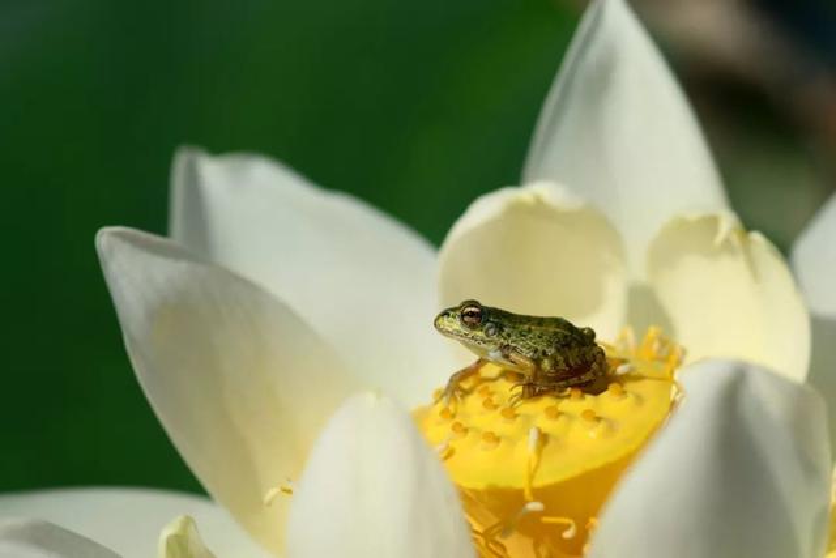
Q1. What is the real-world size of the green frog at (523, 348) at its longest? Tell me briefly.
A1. Around 23 millimetres long.

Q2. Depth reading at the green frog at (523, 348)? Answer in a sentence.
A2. Its depth is about 267 millimetres.

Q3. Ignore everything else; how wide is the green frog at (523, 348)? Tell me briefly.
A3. Probably around 11 millimetres.

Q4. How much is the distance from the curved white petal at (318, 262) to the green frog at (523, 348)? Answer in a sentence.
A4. That's roughly 59 millimetres.

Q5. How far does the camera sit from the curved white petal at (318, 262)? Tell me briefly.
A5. Depth: 316 millimetres.

